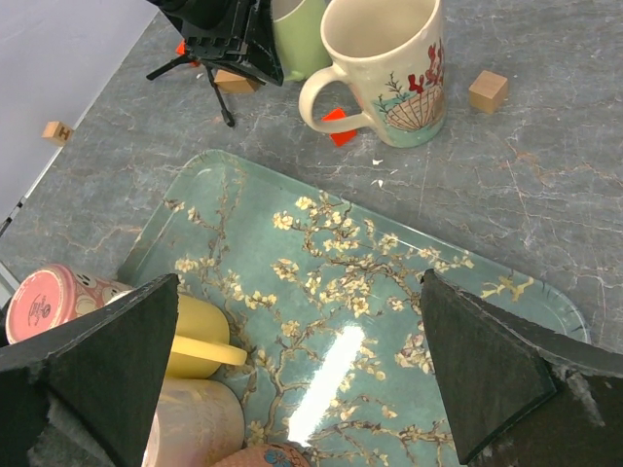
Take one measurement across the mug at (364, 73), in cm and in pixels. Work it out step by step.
Physical span ≈ 10.7 cm
Edge pixels: (313, 73), (443, 73)
Apparent span = 443 − 313 = 130 px
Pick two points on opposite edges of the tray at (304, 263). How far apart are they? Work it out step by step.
Physical span ≈ 21.0 cm
Edge pixels: (298, 441), (389, 220)
Apparent span = √((389 − 298)² + (441 − 220)²) = 239 px
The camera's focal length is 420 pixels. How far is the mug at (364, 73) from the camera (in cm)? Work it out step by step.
Depth = focal length × physical span / apparent span = 420 × 10.7 / 130 = 34.6 cm
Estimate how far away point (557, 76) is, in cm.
38.8
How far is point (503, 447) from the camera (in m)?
0.088
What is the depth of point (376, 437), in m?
0.335
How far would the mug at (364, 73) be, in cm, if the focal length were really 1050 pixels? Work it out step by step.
Depth = focal length × physical span / apparent span = 1050 × 10.7 / 130 = 86.4 cm
